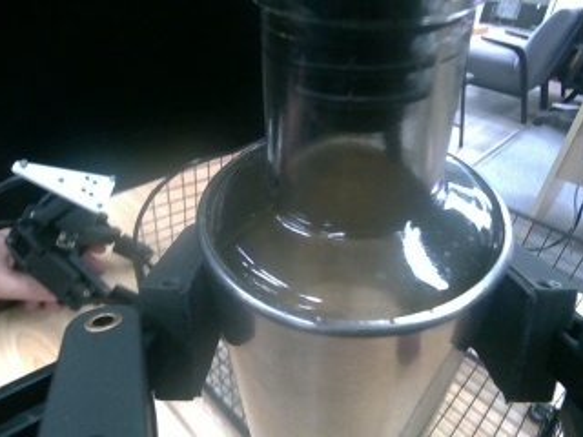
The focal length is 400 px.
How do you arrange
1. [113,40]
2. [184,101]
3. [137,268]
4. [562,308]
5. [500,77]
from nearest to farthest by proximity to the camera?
[562,308], [137,268], [113,40], [184,101], [500,77]

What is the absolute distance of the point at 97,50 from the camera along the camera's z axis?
0.529 m

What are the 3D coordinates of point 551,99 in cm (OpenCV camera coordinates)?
(198.7, -91.4, 293.8)

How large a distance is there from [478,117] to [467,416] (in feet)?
9.098

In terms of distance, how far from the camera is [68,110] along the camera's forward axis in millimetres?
540

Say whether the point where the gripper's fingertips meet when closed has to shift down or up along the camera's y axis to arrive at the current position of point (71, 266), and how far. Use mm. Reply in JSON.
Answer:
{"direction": "down", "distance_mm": 36}

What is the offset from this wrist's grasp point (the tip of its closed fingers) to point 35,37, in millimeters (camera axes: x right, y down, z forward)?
(-319, -224, 370)

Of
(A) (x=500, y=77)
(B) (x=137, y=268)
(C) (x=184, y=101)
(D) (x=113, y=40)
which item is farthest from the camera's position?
(A) (x=500, y=77)

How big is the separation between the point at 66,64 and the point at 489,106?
3039mm

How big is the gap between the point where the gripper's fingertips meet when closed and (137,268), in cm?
38.7

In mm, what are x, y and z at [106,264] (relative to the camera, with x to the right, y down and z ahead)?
(-212, 53, 461)

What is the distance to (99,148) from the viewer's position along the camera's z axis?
0.586 metres

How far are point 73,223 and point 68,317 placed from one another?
10.6cm

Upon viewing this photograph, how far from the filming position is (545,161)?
216.3 centimetres

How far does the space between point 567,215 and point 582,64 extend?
154.4 centimetres

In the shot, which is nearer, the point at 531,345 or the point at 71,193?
the point at 531,345

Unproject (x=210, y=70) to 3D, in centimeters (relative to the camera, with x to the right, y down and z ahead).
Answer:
(-13.0, -23.9, 64.1)

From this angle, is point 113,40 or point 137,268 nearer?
point 137,268

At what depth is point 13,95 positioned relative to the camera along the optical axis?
496 mm

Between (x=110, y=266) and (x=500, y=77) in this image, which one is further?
(x=500, y=77)

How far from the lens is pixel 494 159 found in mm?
2153

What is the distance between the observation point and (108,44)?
0.533 metres

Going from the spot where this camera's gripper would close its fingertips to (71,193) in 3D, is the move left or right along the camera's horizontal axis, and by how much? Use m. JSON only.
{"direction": "left", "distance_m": 0.197}

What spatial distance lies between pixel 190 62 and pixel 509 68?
2.660 m

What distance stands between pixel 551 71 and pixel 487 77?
441 millimetres

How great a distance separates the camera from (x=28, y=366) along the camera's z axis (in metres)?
0.350

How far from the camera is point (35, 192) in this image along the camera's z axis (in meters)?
0.499
